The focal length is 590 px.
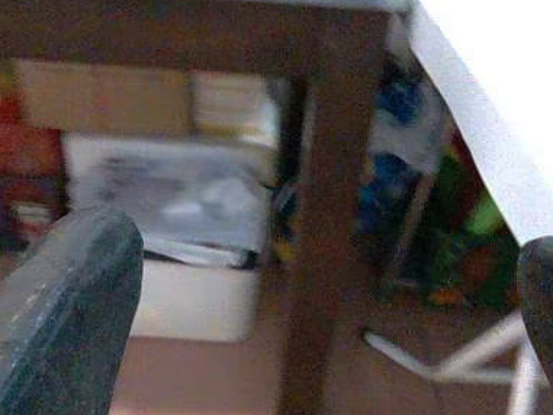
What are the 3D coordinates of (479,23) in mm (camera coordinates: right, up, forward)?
(158, 142, 448)

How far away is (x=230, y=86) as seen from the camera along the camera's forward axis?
1.106 metres

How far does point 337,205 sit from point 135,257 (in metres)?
0.575

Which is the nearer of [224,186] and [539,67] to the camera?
[539,67]

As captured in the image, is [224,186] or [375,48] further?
[224,186]

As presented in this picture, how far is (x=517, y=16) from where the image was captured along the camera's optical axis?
473 millimetres

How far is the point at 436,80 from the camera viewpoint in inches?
17.27

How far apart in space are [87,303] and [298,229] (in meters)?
0.618

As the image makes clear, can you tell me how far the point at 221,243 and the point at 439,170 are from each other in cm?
41.6

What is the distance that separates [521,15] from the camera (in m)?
0.479

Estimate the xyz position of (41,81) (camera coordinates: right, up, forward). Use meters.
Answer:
(-0.421, 0.227, 1.071)

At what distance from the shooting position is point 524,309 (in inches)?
4.00

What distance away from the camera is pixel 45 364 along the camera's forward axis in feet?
0.211

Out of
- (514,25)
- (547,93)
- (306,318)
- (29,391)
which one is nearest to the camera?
(29,391)

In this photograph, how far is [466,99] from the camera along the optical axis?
0.372 meters

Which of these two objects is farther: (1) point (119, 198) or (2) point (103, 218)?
(1) point (119, 198)

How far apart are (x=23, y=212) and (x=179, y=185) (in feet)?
1.358

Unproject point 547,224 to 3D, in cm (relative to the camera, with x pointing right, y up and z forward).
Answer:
(11.9, -0.7, 25.2)

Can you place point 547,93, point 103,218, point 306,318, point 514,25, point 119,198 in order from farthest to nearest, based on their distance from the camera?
point 119,198 > point 306,318 > point 514,25 > point 547,93 > point 103,218

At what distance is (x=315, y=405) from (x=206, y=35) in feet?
1.919

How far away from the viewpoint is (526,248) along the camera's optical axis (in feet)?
0.330

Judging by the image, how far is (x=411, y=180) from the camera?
106.4 centimetres
